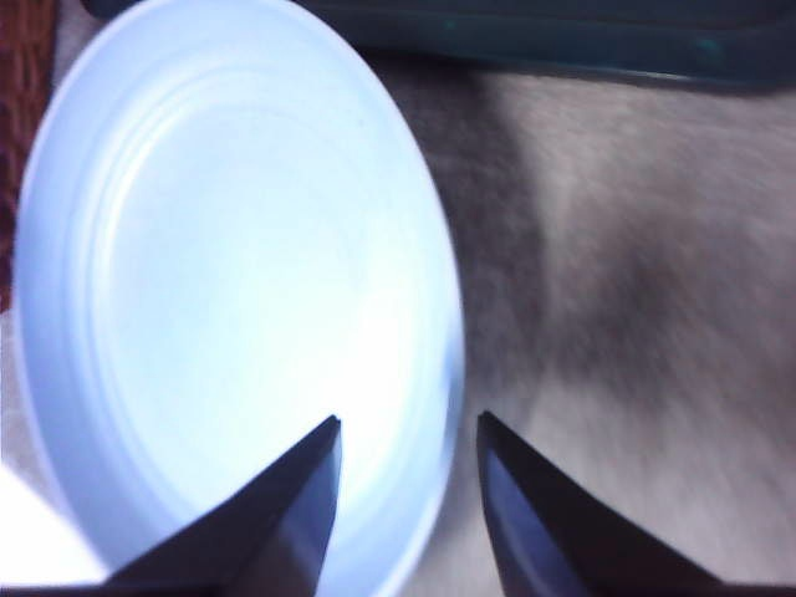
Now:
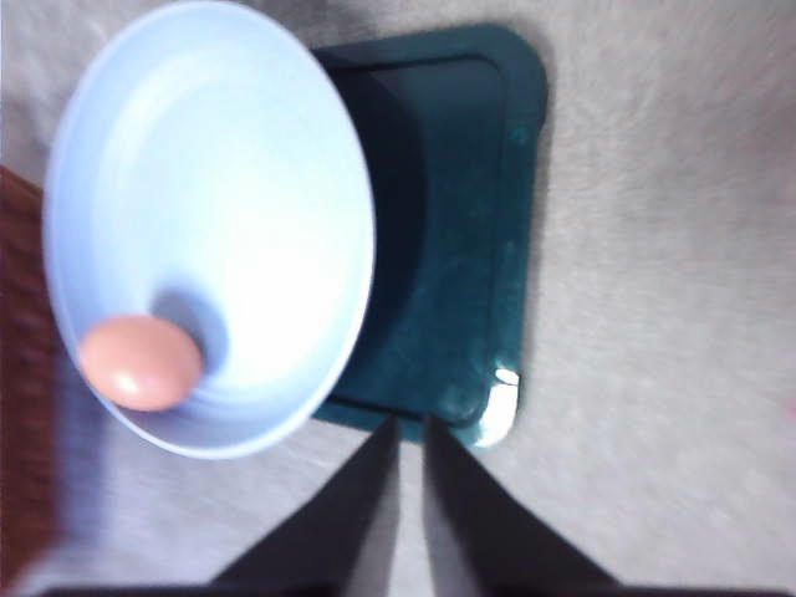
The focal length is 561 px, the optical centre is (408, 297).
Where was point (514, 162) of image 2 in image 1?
out of view
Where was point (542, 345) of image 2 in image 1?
out of view
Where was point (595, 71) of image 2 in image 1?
out of view
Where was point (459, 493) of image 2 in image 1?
on the gripper
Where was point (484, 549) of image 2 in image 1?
on the gripper
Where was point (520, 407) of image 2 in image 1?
out of view
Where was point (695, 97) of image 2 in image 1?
out of view
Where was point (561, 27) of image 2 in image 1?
out of view
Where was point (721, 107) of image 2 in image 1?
out of view
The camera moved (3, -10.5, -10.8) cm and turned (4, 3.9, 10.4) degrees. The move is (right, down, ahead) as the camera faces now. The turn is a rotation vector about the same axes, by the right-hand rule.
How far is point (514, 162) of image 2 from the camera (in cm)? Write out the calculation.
Same point in image 1: out of view, so can't triangulate
Depth by eye: about 20.5 cm
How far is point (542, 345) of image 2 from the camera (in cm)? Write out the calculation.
Same point in image 1: out of view, so can't triangulate
Depth by eye: about 21.2 cm
